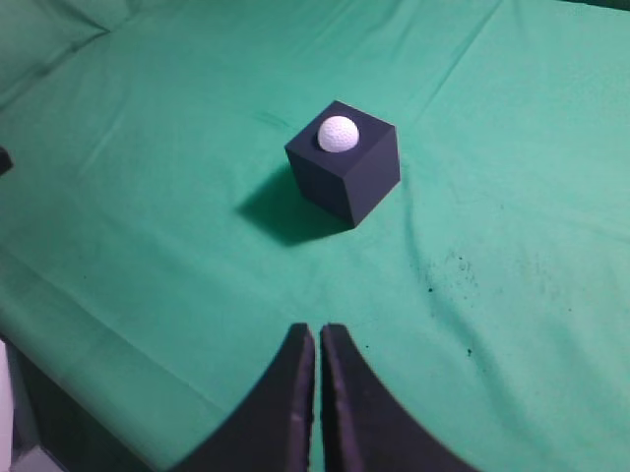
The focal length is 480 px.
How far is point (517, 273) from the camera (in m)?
0.446
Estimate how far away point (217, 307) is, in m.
0.488
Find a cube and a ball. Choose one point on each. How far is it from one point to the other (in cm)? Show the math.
Cube: at (351, 170), depth ≈ 45.2 cm
Ball: at (340, 134), depth ≈ 46.5 cm
Difference across the image ≈ 3.8 cm
Depth difference = 46.5 − 45.2 = 1.3 cm
Straight-line distance = √(difference across the image² + depth difference²) = √(3.8² + 1.3²) = 4.0 cm
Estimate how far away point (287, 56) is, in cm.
72.9
